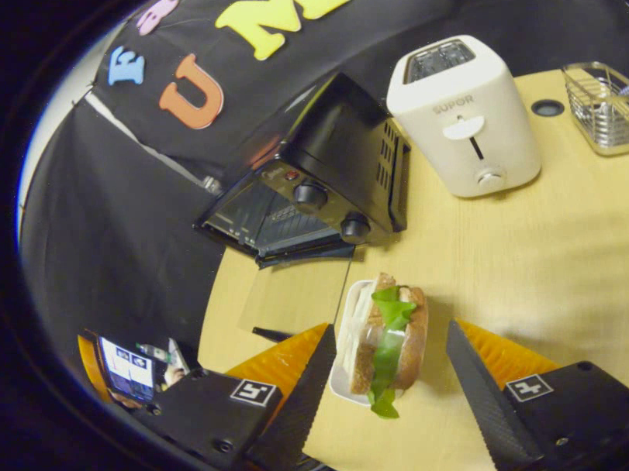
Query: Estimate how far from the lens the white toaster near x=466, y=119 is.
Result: Around 16.7 centimeters.
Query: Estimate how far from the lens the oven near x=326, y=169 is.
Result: Around 23.6 centimeters.
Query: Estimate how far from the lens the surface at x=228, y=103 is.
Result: Around 69.8 centimeters.
